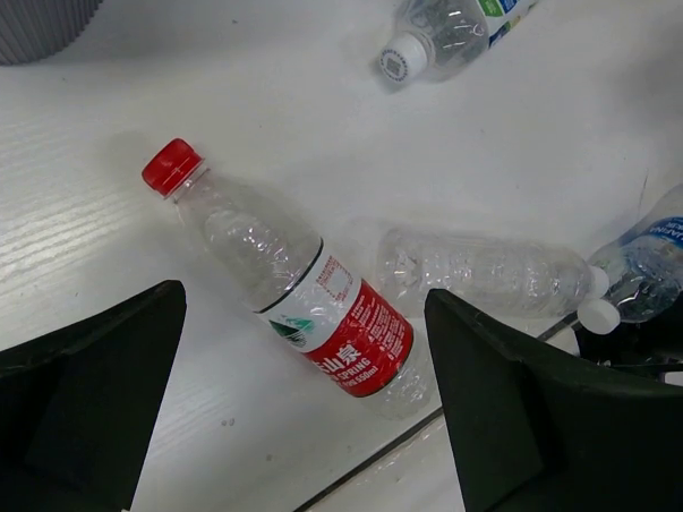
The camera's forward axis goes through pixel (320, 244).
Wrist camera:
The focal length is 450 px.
The camera defines the axes x forward, y left, z up. What's the position of the bottle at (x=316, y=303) relative to it in mm?
Answer:
[250, 2, -33]
Taking the point where the gripper's fingers meet when closed as the origin, give the x, y, z location of the red label in mm along the camera axes, x forward, y left, z up.
Answer:
[114, -34, -46]
